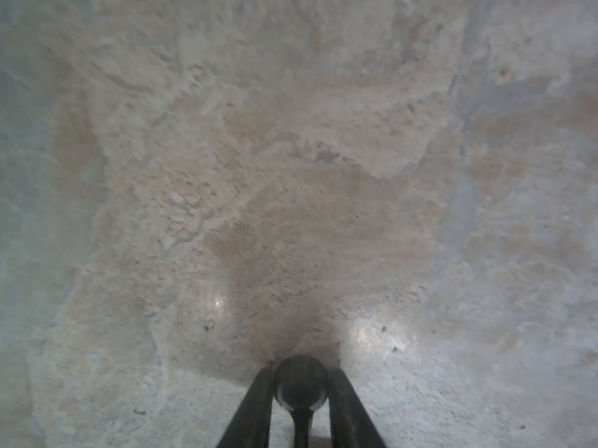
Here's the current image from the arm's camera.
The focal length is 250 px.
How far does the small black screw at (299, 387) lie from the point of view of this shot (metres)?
0.085 m.
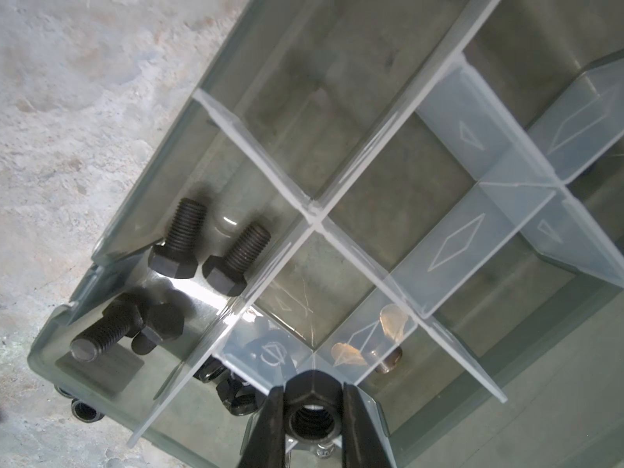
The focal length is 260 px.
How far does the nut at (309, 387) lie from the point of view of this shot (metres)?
0.083 m.
